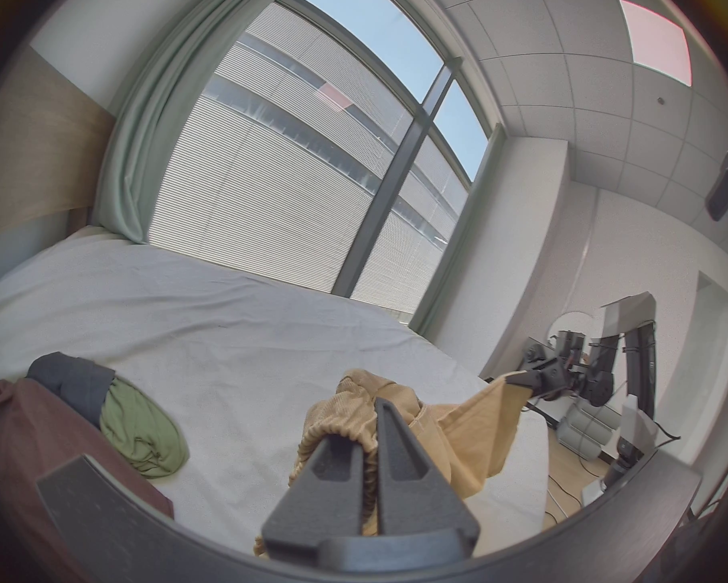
1. From the camera, how far is the spot at (232, 297)? In cm, please.
68.5
2. From the camera, how far is the spot at (174, 268)? In cm, please.
62.7
3. From the camera, how far is the spot at (220, 410)? In cm, please.
27.7
